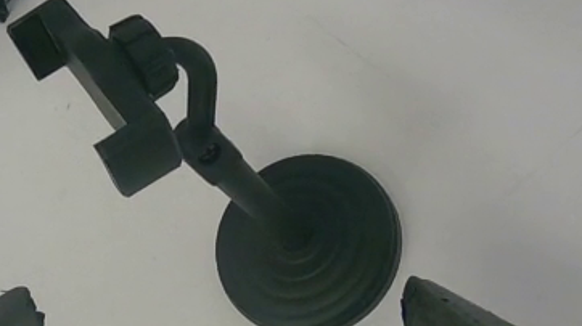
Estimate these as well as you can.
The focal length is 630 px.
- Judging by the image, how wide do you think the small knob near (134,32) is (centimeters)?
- 1.3 centimeters
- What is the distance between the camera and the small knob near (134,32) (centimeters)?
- 20.2 centimeters
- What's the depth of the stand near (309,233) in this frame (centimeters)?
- 36.2 centimeters
